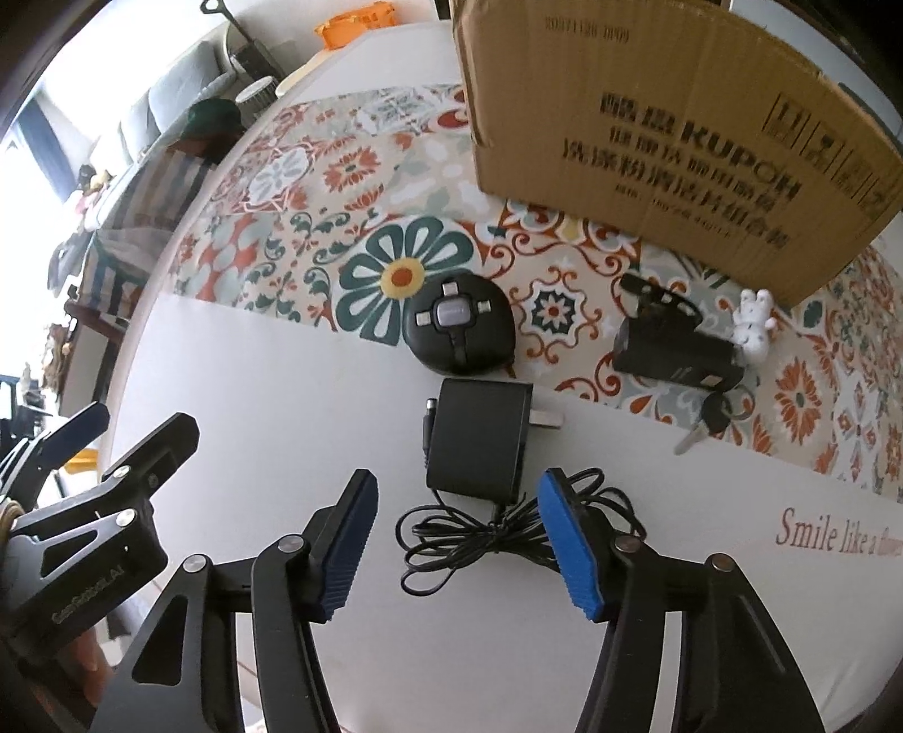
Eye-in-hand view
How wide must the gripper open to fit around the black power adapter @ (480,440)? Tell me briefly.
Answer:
Around 42 millimetres, I'd say.
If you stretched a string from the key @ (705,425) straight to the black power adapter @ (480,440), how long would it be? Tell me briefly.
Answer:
The distance is about 124 millimetres.
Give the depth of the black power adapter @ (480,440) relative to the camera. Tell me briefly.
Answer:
145 millimetres, roughly.
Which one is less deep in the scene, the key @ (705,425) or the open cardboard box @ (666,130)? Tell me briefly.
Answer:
The open cardboard box is in front.
